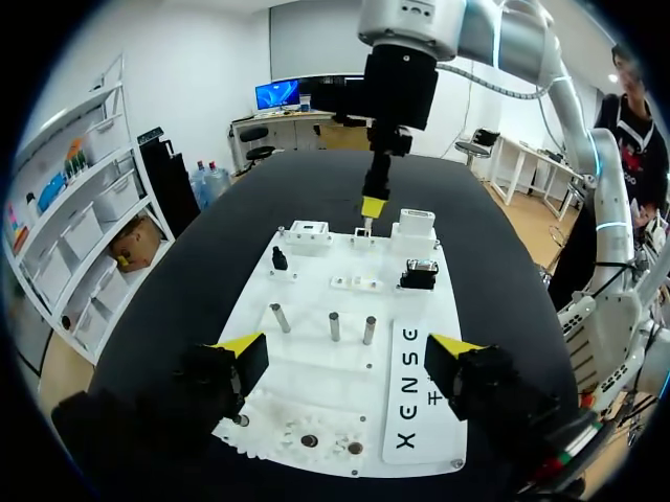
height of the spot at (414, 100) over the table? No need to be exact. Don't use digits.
Two hundred two millimetres.

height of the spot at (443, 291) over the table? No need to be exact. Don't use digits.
Zero millimetres.

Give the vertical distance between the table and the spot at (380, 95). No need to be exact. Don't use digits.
Two hundred three millimetres.

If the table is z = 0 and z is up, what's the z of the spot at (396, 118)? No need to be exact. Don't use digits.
One hundred eighty-two millimetres.

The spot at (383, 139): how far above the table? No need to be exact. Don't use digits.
One hundred sixty-two millimetres.

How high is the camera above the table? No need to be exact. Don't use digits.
Two hundred two millimetres.

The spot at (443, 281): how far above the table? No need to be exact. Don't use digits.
Zero millimetres.

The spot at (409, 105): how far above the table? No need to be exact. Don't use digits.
One hundred ninety-six millimetres.

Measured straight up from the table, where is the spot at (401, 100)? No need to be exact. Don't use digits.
Two hundred millimetres.

